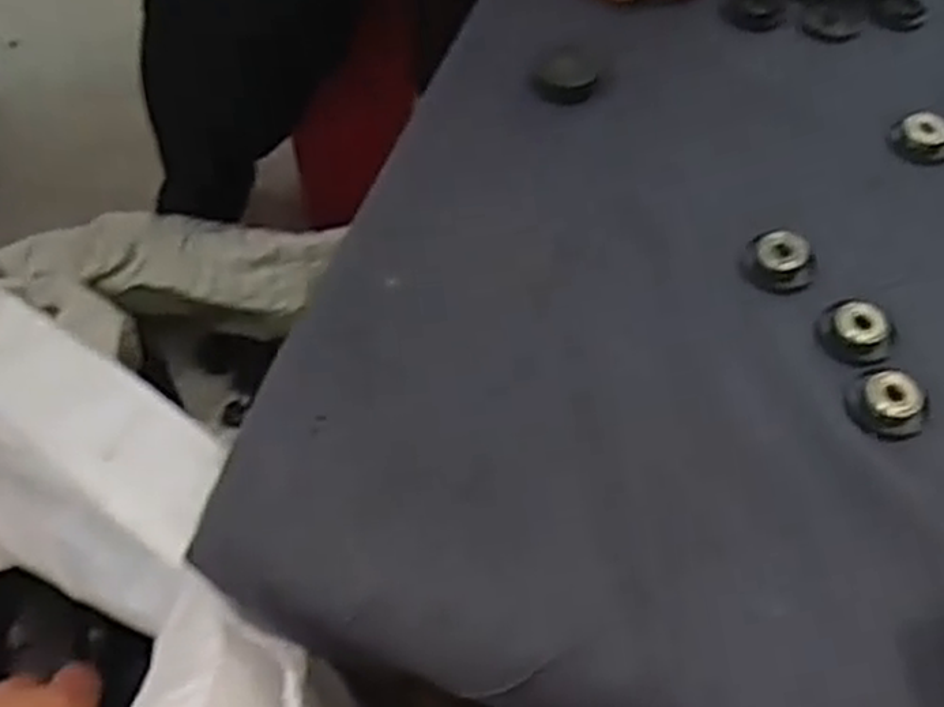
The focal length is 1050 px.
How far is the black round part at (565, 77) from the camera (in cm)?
53.6
